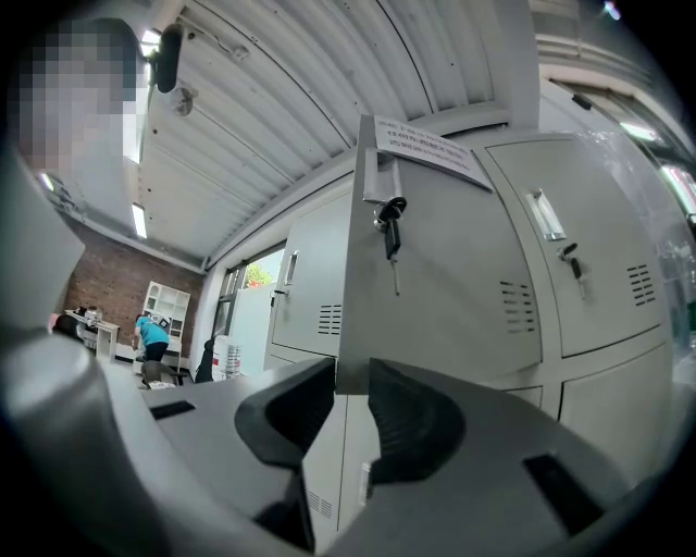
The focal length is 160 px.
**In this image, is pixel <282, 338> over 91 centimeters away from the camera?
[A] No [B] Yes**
A

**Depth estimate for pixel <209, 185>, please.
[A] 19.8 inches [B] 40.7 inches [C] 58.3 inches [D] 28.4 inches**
C

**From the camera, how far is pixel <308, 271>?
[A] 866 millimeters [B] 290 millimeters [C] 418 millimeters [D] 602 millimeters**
C

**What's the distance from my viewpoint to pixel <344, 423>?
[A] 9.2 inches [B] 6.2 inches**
A

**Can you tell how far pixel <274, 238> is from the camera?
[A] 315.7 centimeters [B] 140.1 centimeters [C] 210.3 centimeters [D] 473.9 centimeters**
C

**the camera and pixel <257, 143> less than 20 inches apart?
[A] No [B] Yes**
A

